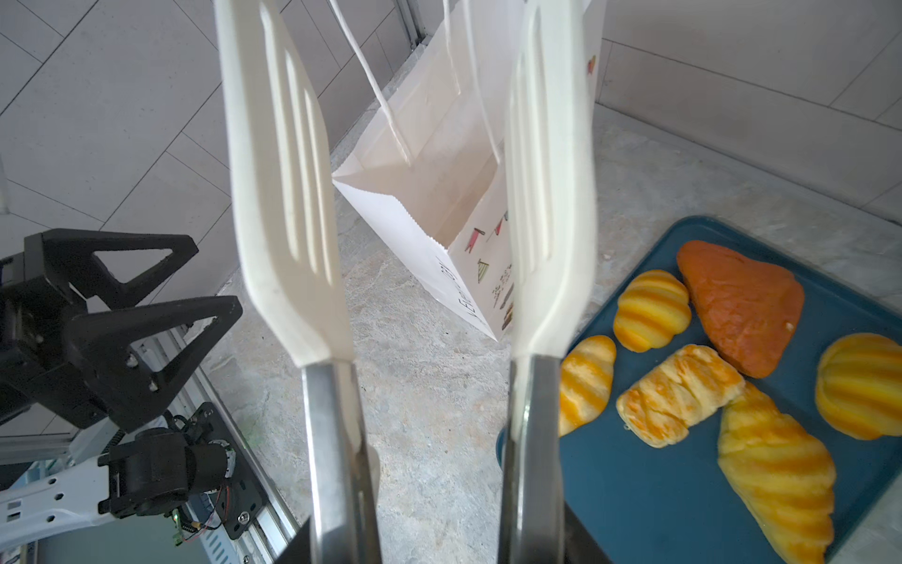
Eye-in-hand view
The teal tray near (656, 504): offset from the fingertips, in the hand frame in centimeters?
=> right by 23.7cm, down by 23.8cm, forward by 14.5cm
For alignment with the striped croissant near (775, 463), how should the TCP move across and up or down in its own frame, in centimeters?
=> right by 30.3cm, down by 15.3cm
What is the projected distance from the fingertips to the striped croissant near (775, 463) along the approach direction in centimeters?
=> 12.5cm
